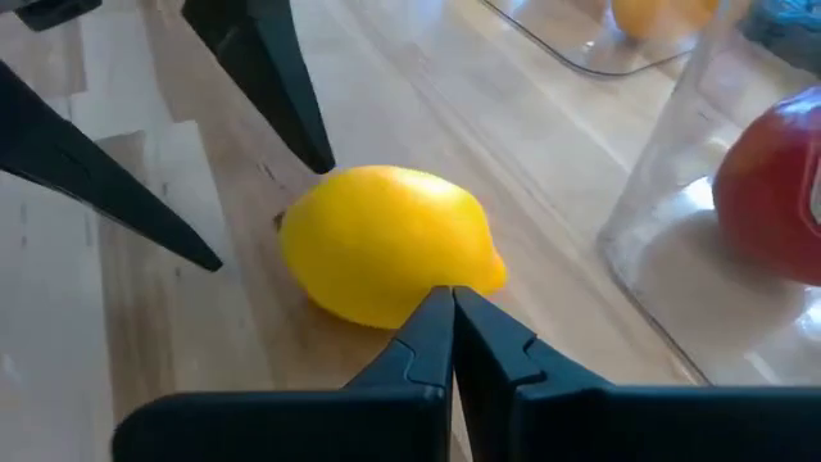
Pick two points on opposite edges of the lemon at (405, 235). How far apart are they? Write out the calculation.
Physical size ≈ 6.1 cm
Opposite edges: (297, 277), (481, 207)
Size in the image = √((481 - 297)² + (277 - 207)²) = 197 px
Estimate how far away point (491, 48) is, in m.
0.261
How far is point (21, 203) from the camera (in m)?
0.163
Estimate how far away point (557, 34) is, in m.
0.278
